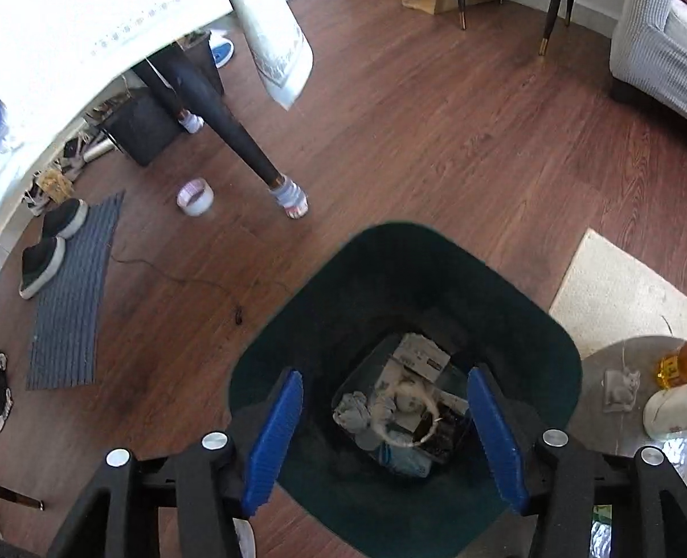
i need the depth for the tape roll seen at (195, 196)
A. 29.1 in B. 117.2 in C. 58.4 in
A
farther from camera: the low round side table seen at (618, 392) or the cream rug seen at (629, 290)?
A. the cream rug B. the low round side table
A
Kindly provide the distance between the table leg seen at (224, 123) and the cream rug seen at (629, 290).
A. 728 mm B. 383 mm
A
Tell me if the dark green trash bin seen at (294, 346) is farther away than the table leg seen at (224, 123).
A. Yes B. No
B
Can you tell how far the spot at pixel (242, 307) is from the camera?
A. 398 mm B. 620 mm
B
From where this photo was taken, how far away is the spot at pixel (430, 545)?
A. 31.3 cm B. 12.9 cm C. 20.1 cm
C
